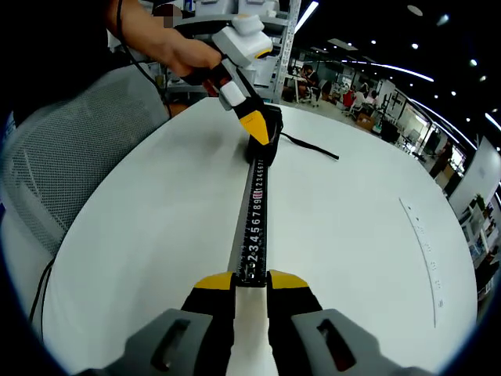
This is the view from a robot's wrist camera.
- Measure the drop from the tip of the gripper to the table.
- 2.0 centimetres
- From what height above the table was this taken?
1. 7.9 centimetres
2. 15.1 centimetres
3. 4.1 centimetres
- 2.
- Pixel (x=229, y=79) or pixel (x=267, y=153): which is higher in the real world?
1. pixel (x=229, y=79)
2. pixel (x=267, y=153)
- 1.
